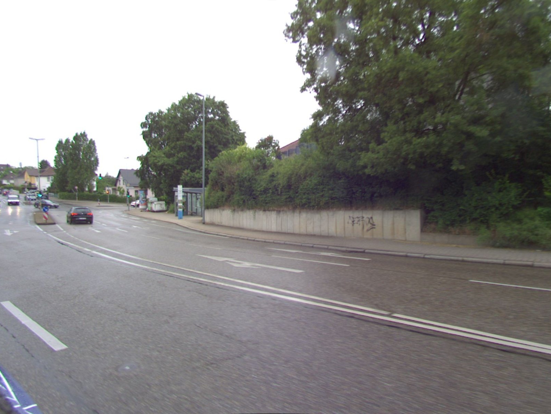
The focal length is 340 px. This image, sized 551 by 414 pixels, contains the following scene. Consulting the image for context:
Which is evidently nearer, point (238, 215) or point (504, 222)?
point (504, 222)

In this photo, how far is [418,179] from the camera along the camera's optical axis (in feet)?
45.7

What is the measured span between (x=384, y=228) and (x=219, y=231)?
467 inches

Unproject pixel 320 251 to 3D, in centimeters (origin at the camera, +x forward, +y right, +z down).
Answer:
(1296, 171, 162)

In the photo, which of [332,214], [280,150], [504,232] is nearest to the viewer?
[504,232]

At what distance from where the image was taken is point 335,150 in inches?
586

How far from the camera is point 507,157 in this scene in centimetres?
1296

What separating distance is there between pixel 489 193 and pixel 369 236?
191 inches

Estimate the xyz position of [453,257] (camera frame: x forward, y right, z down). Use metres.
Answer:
(10.37, 5.36, 1.47)

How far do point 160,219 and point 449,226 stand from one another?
3252 cm

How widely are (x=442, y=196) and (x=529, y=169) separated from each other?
3391mm

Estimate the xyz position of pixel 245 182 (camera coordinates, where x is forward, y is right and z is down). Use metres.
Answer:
(22.20, -1.98, -1.56)

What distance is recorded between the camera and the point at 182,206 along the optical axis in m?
35.3

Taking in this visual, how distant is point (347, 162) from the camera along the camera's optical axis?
14.4 meters

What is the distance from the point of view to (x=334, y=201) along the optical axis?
16.5 meters

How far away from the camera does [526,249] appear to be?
10.6 m

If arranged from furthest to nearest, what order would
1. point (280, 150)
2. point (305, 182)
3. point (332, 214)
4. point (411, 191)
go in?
point (280, 150) → point (305, 182) → point (332, 214) → point (411, 191)

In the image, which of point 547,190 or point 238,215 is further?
point 238,215

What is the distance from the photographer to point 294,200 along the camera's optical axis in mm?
18713

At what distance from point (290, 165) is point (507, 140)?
1176 cm

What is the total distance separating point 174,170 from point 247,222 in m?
29.8

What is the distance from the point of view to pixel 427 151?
37.6 ft

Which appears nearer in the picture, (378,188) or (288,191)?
(378,188)
